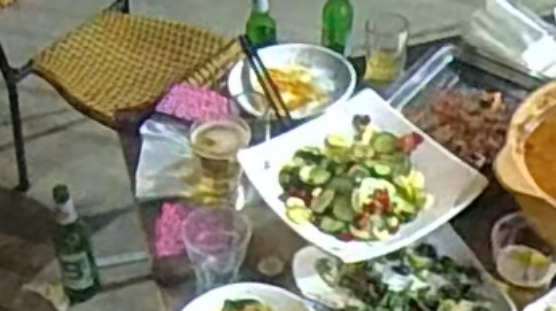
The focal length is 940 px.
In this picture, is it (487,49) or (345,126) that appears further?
(487,49)

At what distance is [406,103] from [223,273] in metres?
0.36

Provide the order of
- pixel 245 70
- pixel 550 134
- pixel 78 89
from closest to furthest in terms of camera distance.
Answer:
pixel 550 134
pixel 245 70
pixel 78 89

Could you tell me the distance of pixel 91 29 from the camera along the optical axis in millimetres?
1774

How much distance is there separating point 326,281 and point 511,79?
42.3 cm

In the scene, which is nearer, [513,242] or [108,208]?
[513,242]

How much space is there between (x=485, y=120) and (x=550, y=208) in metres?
0.24

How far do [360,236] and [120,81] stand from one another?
0.85 meters

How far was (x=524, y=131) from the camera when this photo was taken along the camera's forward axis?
110.8 cm

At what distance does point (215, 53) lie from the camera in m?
1.77

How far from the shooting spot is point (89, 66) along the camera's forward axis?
1749 mm

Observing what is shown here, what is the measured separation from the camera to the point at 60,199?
161.7 centimetres

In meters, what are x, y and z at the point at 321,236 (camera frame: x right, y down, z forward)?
(0.046, 0.086, 1.019)

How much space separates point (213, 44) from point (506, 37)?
64.4 cm

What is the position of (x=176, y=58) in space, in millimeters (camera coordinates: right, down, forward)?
(-190, -181, 1759)

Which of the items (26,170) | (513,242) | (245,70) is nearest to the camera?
(513,242)

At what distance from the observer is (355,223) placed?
1.03m

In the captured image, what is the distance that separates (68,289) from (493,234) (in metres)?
0.93

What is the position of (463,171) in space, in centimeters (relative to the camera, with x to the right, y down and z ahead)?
(20.3, 1.8, 108.1)

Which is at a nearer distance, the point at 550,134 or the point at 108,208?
the point at 550,134

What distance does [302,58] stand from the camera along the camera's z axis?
130.8cm

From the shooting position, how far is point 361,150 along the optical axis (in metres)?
1.11

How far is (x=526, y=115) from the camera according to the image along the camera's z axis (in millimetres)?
1121
